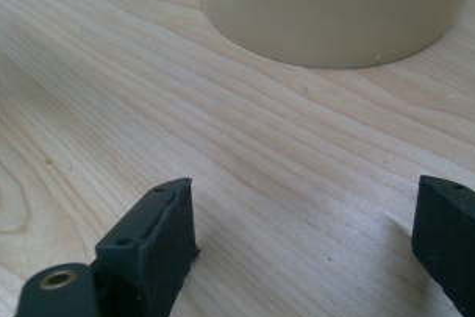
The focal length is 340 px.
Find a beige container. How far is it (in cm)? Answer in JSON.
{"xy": [314, 27], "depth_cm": 12.9}
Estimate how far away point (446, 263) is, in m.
0.079
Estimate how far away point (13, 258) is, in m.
0.103
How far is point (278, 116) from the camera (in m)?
0.132
